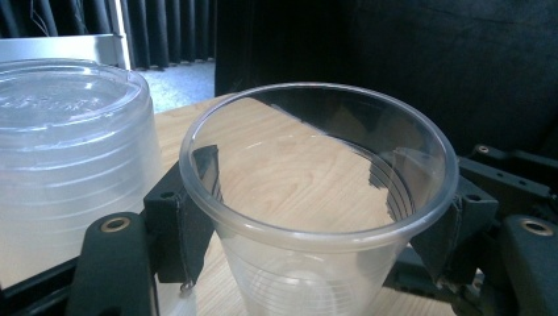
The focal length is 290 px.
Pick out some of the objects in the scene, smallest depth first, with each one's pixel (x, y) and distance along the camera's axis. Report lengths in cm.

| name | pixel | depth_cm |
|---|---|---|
| black curtain | [482, 71] | 90.6 |
| black curtain | [163, 33] | 208.4 |

